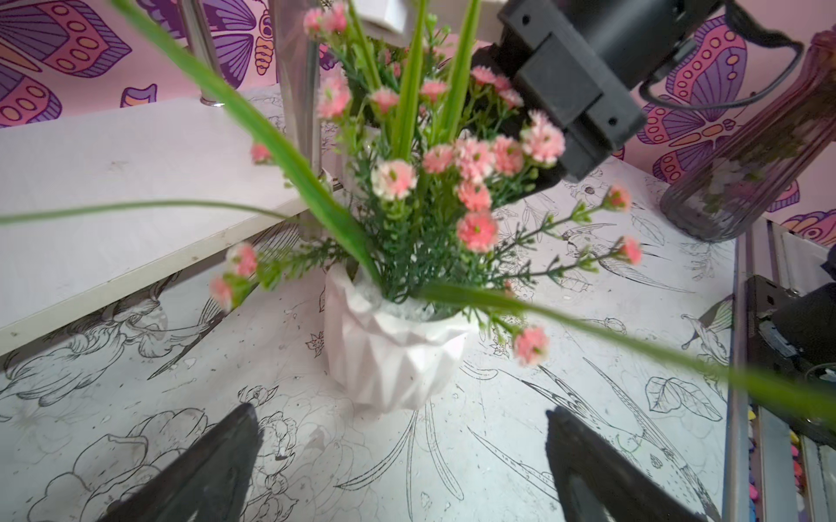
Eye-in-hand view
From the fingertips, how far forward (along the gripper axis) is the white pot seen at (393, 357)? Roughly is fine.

About 2 inches.

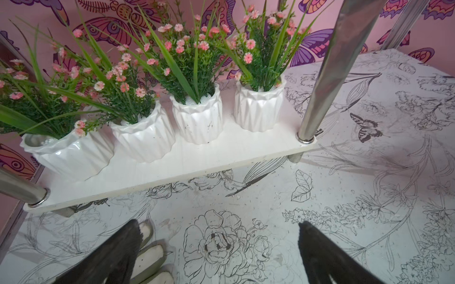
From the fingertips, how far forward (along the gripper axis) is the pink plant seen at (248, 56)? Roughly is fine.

About 6 inches.

